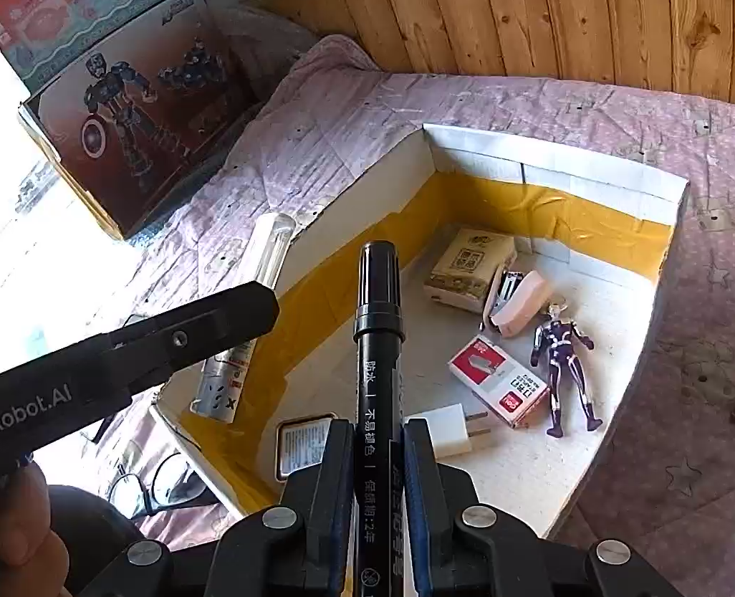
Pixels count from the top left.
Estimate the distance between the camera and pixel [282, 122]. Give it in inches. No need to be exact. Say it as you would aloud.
Twenty-nine inches.
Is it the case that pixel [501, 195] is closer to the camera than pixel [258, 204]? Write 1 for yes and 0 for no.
1
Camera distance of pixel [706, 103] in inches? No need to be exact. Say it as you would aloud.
Seventeen inches.
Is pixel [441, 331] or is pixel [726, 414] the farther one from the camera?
Pixel [441, 331].
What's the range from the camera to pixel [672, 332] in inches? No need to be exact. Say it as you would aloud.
Eleven inches.
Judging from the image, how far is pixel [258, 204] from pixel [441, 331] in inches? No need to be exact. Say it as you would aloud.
Fourteen inches.
